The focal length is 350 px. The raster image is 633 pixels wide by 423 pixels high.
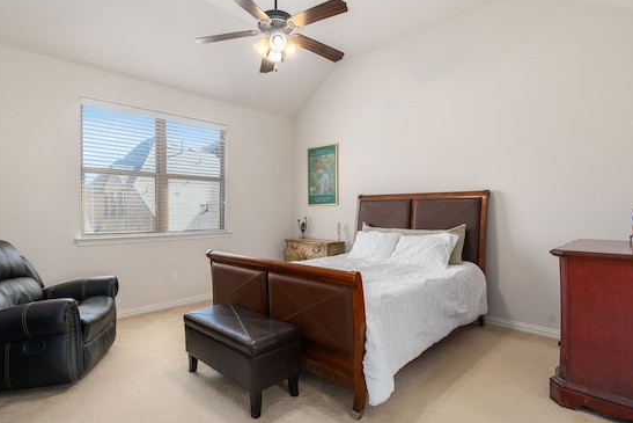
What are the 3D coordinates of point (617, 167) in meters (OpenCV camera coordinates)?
(2.57, -0.37, 3.19)

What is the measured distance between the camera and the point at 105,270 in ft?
12.4

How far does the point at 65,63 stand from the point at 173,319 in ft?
9.47

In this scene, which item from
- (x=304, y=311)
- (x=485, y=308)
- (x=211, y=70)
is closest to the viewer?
(x=304, y=311)

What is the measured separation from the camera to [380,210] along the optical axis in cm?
450

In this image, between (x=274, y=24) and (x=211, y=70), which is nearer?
(x=274, y=24)

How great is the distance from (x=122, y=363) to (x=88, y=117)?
2591mm

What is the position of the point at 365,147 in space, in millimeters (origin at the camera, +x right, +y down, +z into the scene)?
(644, -857, 4848)

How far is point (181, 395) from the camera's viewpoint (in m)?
2.31

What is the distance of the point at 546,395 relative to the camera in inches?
94.3

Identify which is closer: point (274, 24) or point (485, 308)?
point (274, 24)

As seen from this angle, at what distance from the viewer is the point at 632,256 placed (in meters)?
2.05

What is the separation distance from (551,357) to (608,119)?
2.08m

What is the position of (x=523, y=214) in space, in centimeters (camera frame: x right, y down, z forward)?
(206, 4, 366)

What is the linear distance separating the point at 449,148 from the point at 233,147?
2.83m

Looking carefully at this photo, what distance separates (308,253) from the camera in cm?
503

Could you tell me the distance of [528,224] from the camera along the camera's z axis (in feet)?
11.9

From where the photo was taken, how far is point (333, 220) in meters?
5.24

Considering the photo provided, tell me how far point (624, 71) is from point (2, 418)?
5.20 metres

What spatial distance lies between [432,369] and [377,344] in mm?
966

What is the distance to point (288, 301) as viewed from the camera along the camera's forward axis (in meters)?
2.47

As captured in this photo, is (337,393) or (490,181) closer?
(337,393)

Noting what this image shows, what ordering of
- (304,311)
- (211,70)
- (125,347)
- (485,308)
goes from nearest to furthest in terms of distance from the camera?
(304,311)
(125,347)
(485,308)
(211,70)
